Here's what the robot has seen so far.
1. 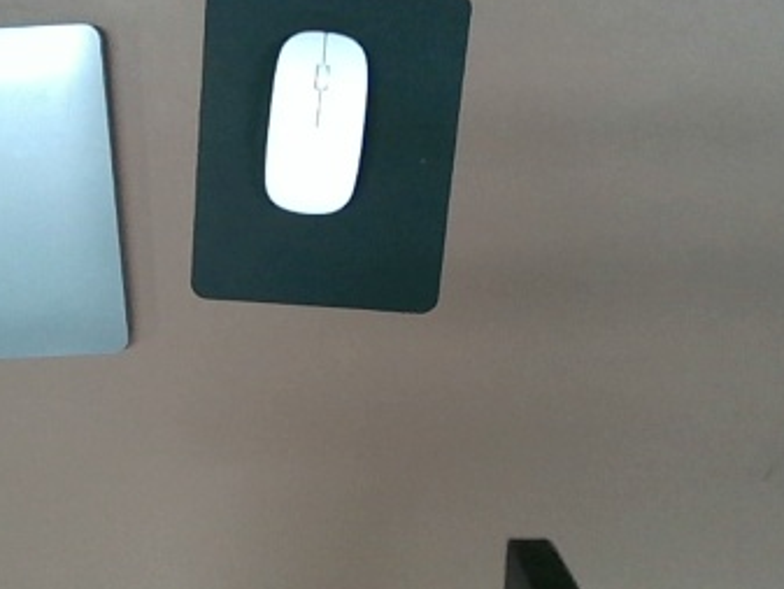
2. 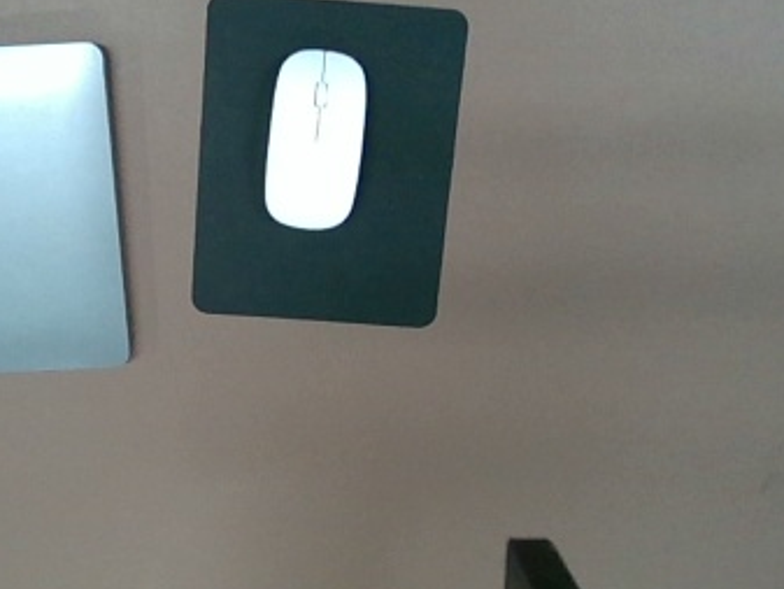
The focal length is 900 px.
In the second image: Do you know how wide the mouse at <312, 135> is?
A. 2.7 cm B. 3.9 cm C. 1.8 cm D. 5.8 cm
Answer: D
